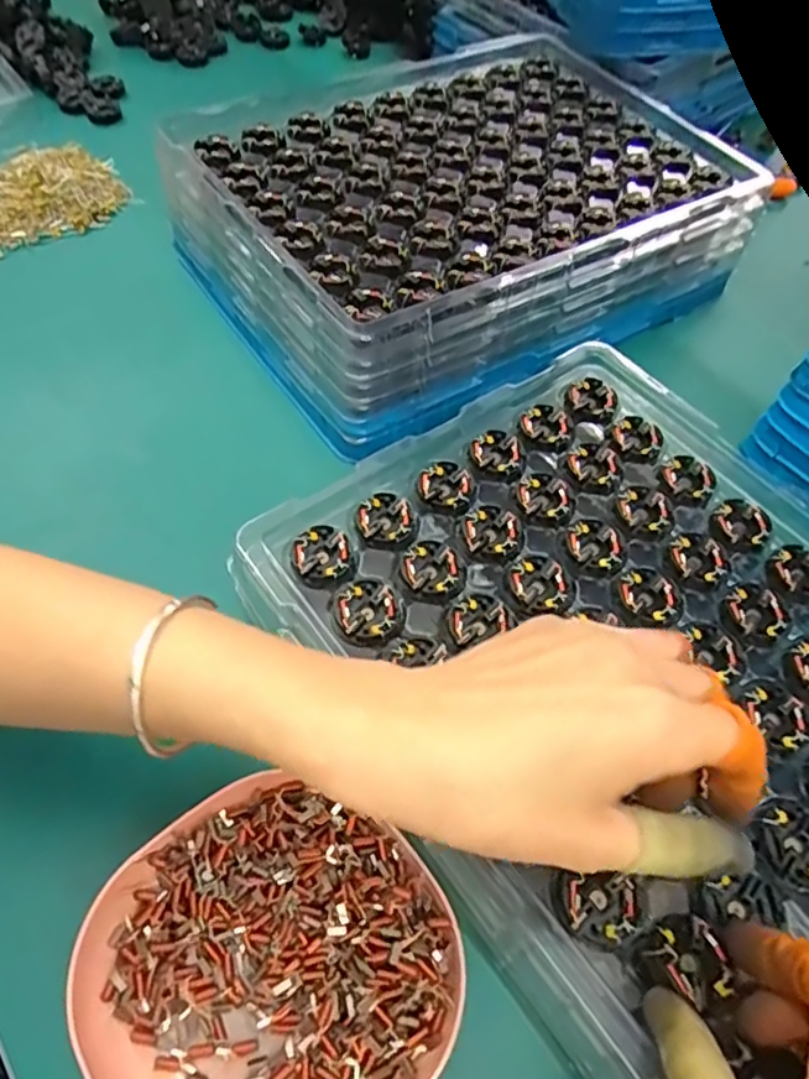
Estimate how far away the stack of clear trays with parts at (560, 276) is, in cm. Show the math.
Opposite edges: (272, 374), (755, 159)
Real span: about 41.7 cm
Span in pixels = sqrt((755 - 272)^2 + (374 - 159)^2) = 529 px
Focal length: about 690 px
Depth = focal length * real span / span in pixels = 690 * 41.7 / 529 = 54.4 cm
